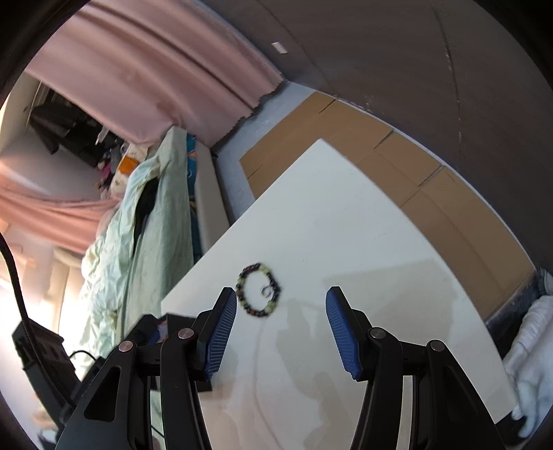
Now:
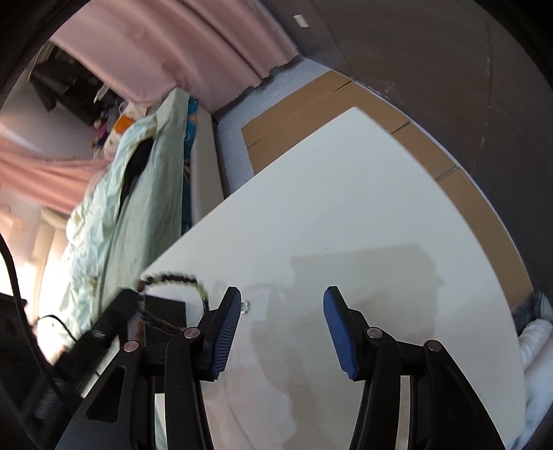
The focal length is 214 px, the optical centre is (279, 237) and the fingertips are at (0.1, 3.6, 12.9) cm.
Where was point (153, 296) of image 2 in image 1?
[175, 314]
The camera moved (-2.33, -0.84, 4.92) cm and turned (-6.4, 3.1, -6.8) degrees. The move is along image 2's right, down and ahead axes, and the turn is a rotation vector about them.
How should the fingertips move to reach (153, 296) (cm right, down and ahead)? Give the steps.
Match in image 1: (175, 314)
Lens distortion: too large to triangulate
Depth by eye: about 20.9 cm
Right of the camera: about -14.6 cm
Down from the camera: about 6.8 cm
Offset = (right, down, depth) - fingertips = (-14.6, 6.8, 20.9) - (0.1, 3.6, 12.9) = (-14.7, 3.2, 8.0) cm
Would the fingertips close on that exact spot? no
